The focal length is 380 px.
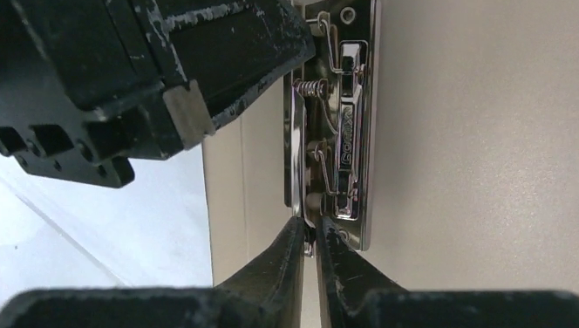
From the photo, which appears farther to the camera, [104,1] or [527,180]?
[527,180]

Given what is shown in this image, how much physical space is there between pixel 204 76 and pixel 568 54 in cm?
11.4

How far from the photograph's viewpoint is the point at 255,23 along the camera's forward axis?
11.1 centimetres

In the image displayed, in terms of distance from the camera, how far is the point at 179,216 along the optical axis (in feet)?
0.599

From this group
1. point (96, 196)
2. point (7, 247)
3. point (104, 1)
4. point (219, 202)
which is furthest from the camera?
point (7, 247)

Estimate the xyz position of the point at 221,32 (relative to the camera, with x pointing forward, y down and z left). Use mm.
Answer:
(99, -34, 17)

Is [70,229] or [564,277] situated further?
[70,229]

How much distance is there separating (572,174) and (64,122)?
148 mm

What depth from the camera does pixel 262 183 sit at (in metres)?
0.164

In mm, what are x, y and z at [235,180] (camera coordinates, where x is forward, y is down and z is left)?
(169, 7, 24)

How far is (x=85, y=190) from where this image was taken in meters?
0.200

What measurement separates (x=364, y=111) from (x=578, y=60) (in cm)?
7.1

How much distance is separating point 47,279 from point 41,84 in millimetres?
205

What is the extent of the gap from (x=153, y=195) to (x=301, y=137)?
8.4cm

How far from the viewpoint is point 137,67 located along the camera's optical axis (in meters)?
0.072

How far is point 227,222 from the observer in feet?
0.572

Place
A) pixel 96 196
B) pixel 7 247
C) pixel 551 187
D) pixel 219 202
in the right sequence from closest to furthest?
1. pixel 551 187
2. pixel 219 202
3. pixel 96 196
4. pixel 7 247

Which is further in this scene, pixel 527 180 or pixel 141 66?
pixel 527 180

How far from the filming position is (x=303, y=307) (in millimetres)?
167

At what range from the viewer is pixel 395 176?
0.471 ft

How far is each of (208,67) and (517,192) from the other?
11.3 centimetres

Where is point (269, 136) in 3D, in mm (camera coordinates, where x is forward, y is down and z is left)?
(159, -11, 8)

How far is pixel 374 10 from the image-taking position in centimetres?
13.3
